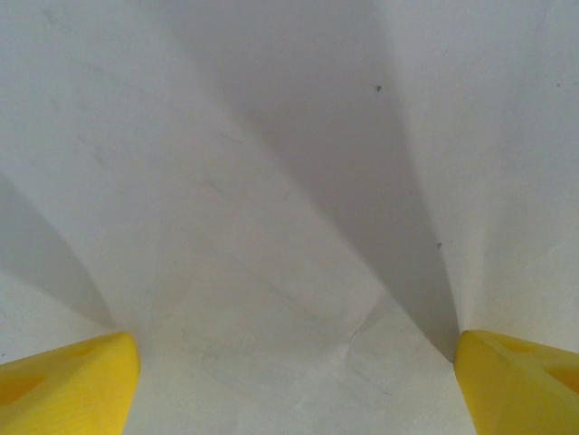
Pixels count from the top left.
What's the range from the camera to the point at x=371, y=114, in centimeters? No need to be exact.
8 centimeters
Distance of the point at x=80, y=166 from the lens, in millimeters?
88 millimeters
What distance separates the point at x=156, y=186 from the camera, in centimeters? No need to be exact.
9 centimeters
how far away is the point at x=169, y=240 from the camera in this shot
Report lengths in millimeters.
91 millimeters
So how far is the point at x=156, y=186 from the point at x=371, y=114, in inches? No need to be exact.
2 inches
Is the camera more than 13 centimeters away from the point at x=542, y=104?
No
